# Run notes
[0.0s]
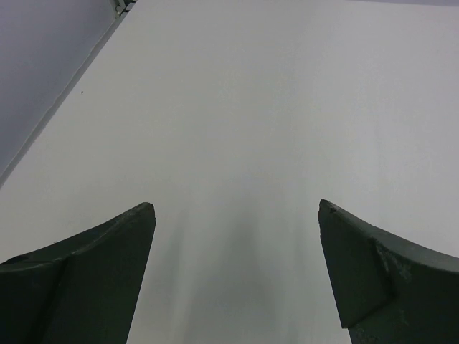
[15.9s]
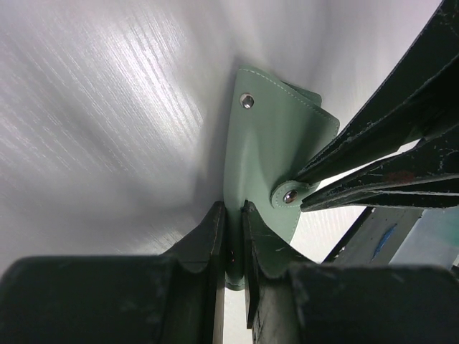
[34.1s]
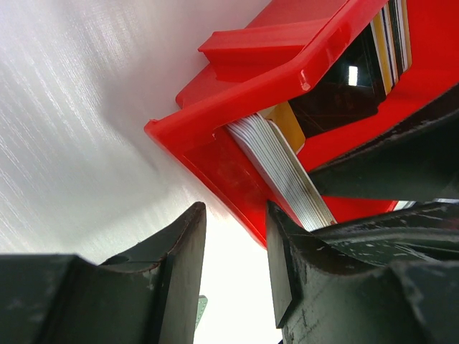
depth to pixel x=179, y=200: 0.161m.
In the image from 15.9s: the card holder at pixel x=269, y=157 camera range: 0.149m.
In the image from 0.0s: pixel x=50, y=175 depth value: 0.270m.
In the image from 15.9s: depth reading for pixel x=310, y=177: 0.157m.
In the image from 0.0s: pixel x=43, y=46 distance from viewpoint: 0.344m.
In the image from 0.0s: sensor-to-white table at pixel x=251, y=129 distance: 0.290m.
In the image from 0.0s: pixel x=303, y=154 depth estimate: 0.270m.
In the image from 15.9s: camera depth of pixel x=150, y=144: 0.115m.
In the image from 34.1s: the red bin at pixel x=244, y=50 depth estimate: 0.107m.
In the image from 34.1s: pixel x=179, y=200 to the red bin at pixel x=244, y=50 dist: 0.090m.
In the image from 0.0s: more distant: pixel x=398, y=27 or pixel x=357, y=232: Pixel x=398, y=27.
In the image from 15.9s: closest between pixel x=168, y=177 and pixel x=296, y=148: Pixel x=168, y=177.
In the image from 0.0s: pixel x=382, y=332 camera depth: 0.083m.
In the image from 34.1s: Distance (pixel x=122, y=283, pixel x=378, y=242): 0.085m.
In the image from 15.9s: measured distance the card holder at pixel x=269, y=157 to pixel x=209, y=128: 0.037m.
